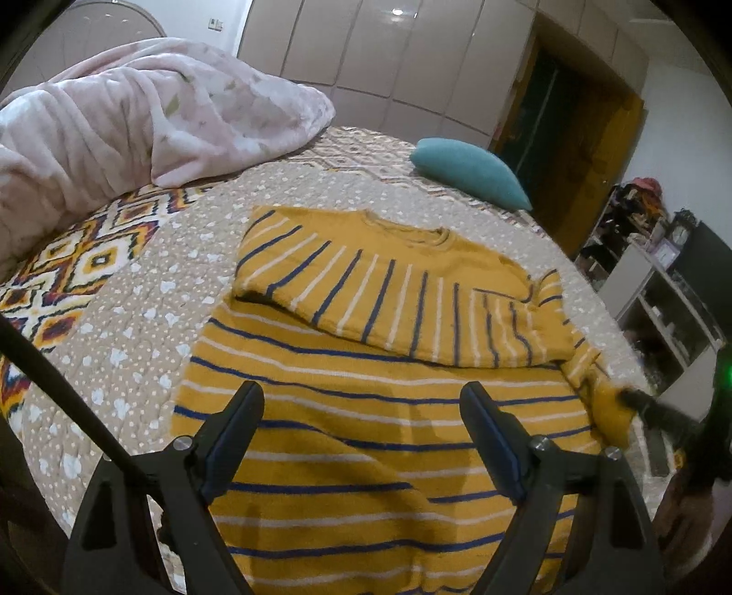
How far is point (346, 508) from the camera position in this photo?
132 millimetres

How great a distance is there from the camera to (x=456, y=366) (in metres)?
0.24

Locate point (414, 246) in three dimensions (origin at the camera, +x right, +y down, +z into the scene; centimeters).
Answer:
(7.5, -8.7, 39.1)

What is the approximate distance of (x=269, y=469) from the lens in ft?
0.45

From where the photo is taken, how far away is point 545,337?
278 millimetres

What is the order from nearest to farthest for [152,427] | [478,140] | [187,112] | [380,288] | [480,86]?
[152,427] → [380,288] → [187,112] → [480,86] → [478,140]

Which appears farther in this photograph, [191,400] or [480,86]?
[480,86]

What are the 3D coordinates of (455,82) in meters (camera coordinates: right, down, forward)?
(0.703, -1.689, 1.533)

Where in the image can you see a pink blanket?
[137,128]

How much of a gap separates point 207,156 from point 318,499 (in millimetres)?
522

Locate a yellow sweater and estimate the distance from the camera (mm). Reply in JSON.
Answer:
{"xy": [320, 458], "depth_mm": 148}

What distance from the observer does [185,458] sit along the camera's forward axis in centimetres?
5.8

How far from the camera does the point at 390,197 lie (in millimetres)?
558

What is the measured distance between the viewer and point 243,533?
0.349 feet

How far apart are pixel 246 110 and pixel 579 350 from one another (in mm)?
747

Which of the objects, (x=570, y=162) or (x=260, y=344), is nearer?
(x=260, y=344)

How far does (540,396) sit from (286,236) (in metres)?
0.32

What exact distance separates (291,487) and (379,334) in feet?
0.47

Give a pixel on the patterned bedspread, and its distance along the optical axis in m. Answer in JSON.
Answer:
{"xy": [137, 298], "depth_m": 0.207}

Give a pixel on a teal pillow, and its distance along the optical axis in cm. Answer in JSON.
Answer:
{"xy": [466, 172], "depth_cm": 75.7}

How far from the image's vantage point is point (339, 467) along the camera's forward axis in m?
0.15
